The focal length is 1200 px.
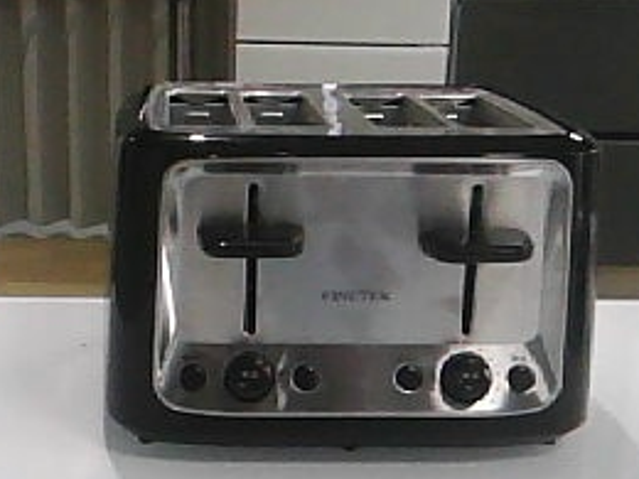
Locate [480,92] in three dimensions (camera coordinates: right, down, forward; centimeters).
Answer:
(10.4, -9.5, 80.8)

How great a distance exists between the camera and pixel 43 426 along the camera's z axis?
2.199 feet

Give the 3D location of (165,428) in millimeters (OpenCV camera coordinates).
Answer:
(-81, 100, 631)

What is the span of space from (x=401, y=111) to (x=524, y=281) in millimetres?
156

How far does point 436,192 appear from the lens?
2.044 ft

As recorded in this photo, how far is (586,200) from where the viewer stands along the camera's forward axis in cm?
63.3

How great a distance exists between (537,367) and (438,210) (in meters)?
0.10

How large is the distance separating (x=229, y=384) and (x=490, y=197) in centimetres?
16.4

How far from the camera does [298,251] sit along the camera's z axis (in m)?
0.61

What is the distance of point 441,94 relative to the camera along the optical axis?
31.51 inches

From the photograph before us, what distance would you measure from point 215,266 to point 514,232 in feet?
0.51

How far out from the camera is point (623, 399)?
0.76 metres

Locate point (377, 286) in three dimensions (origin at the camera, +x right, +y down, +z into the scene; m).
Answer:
(0.030, 0.024, 0.630)

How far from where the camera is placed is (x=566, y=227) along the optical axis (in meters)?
0.63

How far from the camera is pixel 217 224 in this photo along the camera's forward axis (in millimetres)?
612

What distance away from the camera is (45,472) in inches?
24.01

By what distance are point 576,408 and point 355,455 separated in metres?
0.12

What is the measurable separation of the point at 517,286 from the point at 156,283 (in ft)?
0.61
